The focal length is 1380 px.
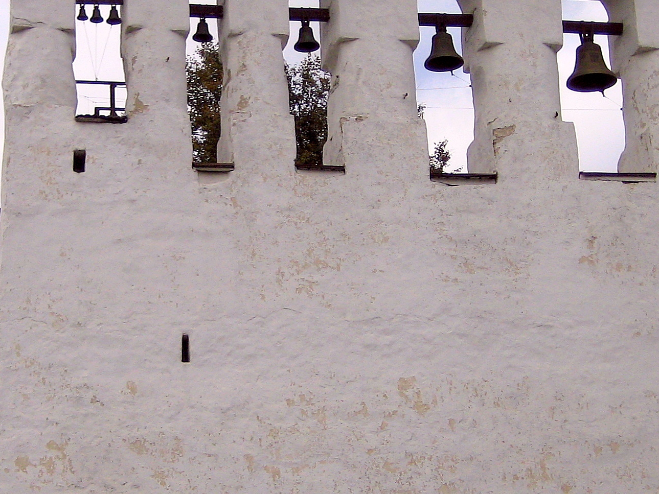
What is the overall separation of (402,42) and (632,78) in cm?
330

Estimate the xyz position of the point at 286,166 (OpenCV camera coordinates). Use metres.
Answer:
(-0.54, -0.99, 17.06)

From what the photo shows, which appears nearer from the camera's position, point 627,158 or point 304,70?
point 627,158

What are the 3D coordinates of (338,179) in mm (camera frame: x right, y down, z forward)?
(109, -829, 17157)

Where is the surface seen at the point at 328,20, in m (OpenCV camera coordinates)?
(-0.02, -2.94, 18.15)

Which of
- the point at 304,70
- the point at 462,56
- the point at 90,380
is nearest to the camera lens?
the point at 90,380

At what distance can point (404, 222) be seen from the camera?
1718 centimetres

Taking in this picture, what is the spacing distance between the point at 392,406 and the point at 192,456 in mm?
2471

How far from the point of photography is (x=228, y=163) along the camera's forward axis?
17002 mm

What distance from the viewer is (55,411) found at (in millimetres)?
15555

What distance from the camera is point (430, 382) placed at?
1661cm

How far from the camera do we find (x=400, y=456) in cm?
1624

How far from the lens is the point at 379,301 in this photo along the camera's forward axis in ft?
55.0

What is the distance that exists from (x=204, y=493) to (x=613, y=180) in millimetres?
6699

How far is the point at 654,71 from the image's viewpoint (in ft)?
61.3

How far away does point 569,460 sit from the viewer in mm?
16700

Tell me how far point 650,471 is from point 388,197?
4626 mm

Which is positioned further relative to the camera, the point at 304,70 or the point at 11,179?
the point at 304,70

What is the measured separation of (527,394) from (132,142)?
569cm

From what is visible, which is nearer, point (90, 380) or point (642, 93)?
point (90, 380)

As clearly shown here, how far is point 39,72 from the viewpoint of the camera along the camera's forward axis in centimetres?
1683

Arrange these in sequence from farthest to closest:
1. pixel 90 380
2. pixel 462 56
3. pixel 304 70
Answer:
pixel 304 70
pixel 462 56
pixel 90 380

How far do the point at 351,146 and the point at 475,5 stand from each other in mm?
2792
